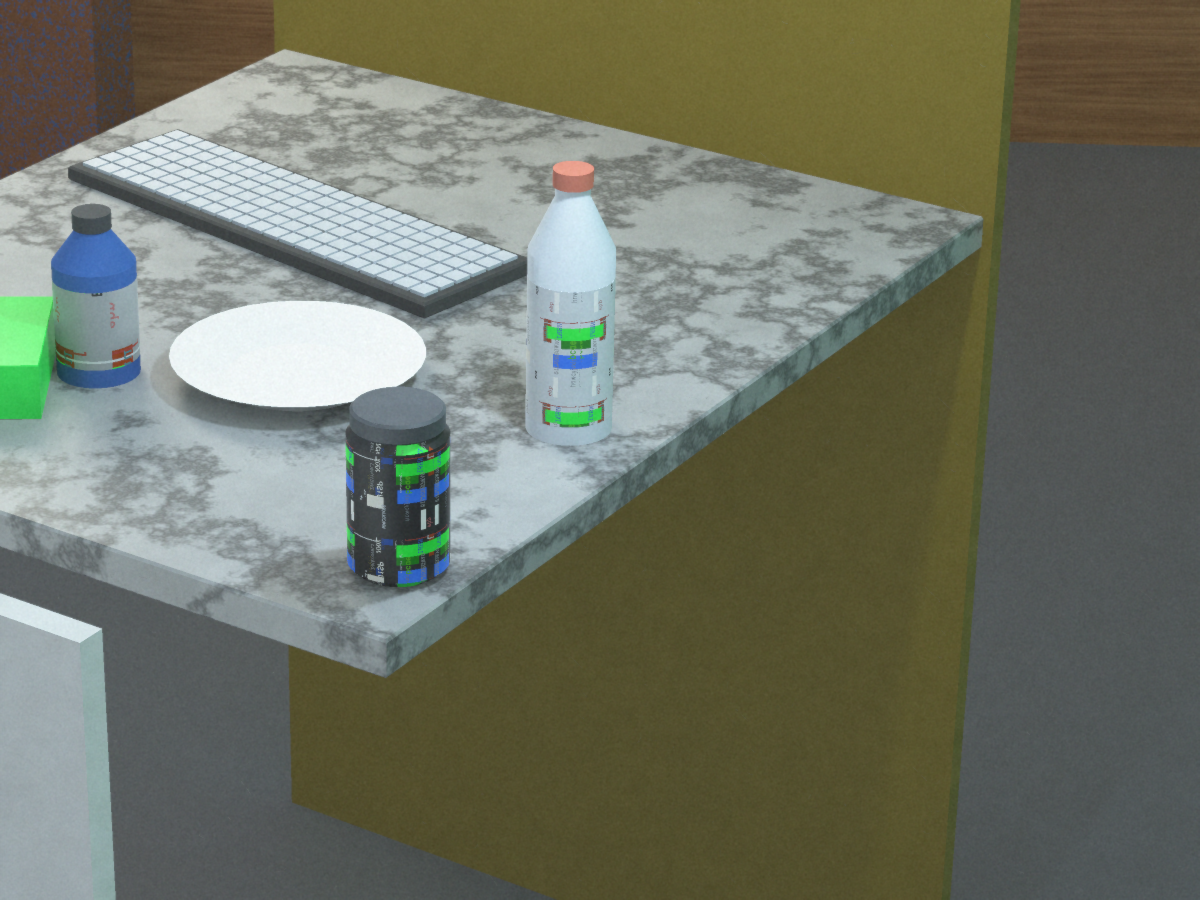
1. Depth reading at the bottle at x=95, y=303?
2.58m
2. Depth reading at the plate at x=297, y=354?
2.67m
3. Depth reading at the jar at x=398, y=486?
2.30m
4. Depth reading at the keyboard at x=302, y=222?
2.88m
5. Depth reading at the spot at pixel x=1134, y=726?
3.88m
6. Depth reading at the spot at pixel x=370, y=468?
2.30m
